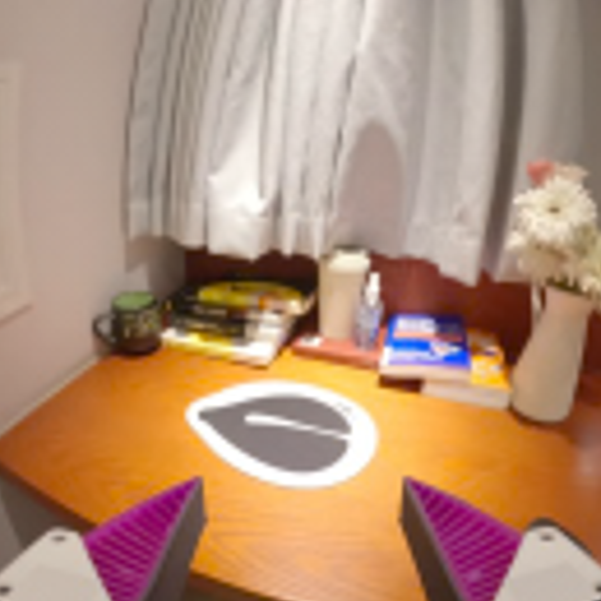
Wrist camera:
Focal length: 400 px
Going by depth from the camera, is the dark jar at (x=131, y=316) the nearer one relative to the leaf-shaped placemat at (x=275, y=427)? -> no
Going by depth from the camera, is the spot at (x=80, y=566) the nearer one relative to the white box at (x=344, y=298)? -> yes
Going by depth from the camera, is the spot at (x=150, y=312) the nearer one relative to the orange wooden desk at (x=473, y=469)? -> no
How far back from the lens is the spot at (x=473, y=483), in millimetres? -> 437 millimetres
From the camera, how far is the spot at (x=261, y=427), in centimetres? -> 52.9 centimetres
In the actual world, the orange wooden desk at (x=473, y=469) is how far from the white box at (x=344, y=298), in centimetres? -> 36.0 centimetres
